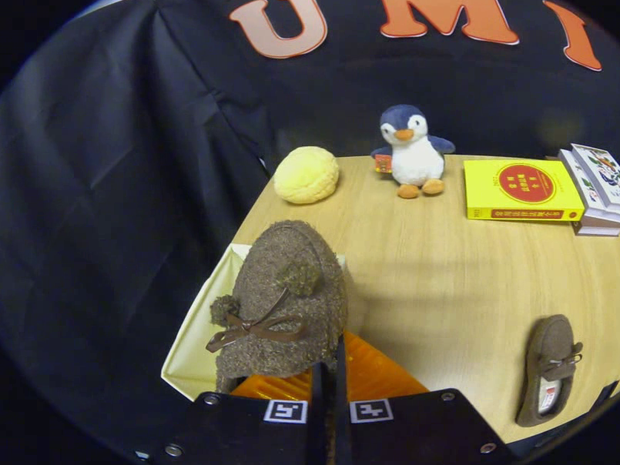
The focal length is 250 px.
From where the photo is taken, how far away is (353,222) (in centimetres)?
54.9

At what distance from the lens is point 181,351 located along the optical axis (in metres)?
0.290

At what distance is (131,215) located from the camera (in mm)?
636

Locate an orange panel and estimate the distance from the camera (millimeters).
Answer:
[378,375], 90 millimeters

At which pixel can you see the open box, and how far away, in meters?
(197,329), 0.319 meters

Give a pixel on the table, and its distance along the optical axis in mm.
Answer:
[443, 282], 384 mm

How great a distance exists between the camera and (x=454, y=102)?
0.509 meters

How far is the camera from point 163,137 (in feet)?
2.445

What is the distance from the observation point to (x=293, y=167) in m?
0.578

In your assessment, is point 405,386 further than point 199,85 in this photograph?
No

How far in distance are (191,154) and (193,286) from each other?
573mm

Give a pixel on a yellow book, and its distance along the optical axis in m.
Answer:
(521,190), 0.373 m

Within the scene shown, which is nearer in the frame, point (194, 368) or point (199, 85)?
point (194, 368)

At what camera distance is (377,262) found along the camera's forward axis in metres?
0.464

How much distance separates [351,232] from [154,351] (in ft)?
2.465

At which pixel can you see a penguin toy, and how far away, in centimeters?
(413,150), 47.9 centimeters

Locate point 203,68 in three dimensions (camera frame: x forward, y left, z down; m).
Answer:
(0.711, 0.427, -0.717)

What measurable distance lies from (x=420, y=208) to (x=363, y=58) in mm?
494

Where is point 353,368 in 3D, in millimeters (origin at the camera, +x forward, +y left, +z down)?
(98, -18, 71)

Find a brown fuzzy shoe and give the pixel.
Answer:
(282,302)

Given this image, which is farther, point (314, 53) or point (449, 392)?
point (314, 53)

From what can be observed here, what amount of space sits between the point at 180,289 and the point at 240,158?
646mm

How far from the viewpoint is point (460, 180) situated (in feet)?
1.684
